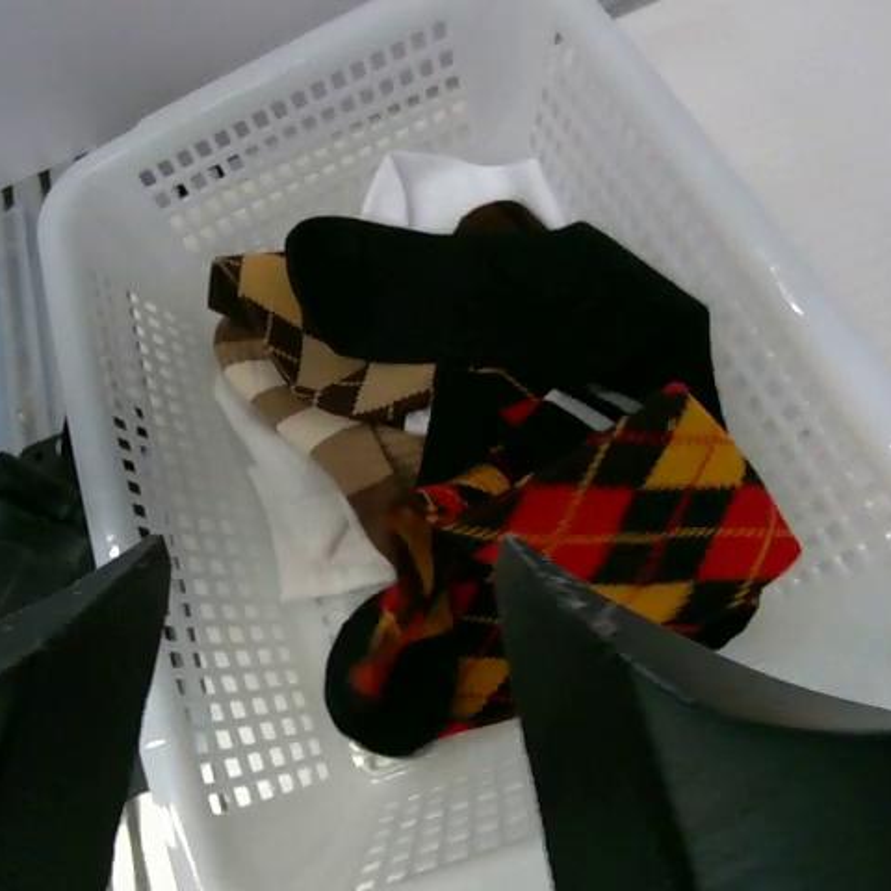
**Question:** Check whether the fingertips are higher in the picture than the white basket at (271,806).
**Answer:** yes

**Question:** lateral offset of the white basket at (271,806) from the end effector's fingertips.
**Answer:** left 25mm

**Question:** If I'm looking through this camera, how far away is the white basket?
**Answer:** 266mm

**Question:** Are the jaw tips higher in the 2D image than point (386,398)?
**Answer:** no

